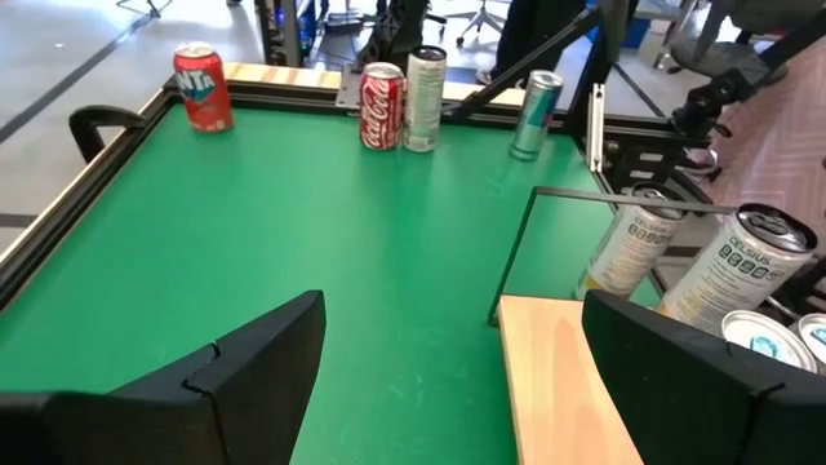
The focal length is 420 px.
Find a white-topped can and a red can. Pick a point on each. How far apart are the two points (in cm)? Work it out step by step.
White-topped can: at (750, 330), depth ≈ 25.3 cm
Red can: at (196, 62), depth ≈ 59.2 cm
Gap across the image ≈ 60.3 cm
Depth gap = 59.2 - 25.3 = 33.9 cm
Straight-line distance = √(gap across the image² + depth gap²) = √(60.3² + 33.9²) = 69.2 cm
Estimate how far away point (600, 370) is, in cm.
9.8
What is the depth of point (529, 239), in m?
0.561
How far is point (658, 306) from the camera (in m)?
0.391
